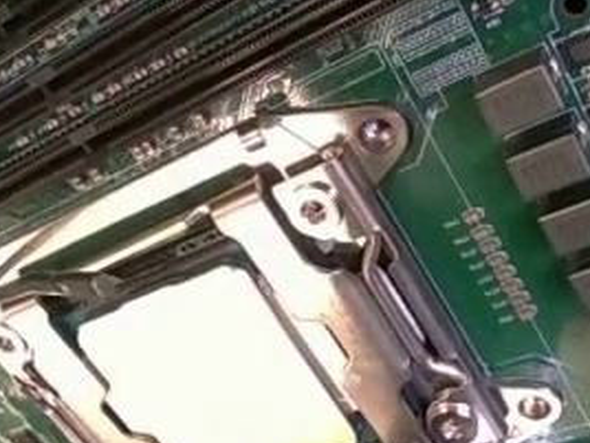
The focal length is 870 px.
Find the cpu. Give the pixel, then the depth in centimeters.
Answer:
(214, 375), 15.0 centimeters

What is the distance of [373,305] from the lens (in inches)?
5.35

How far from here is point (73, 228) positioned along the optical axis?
5.87 inches

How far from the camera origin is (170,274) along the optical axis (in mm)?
144

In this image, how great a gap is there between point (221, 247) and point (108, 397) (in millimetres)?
43

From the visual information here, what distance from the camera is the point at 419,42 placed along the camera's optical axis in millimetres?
119

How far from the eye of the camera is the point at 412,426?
0.478ft

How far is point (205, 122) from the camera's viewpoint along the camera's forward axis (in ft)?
0.435

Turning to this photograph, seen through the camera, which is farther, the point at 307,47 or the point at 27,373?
the point at 27,373

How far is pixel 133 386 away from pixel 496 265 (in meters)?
0.069

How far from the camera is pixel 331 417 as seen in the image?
14.9 cm

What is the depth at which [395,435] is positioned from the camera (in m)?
0.147

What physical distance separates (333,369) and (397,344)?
12 millimetres

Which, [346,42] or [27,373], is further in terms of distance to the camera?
[27,373]

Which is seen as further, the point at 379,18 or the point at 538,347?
the point at 538,347

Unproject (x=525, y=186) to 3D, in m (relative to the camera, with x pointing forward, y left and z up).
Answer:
(0.118, -0.032, 0.005)

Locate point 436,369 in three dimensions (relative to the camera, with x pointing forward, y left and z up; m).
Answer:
(0.140, -0.023, -0.024)

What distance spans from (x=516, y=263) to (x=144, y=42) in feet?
0.212
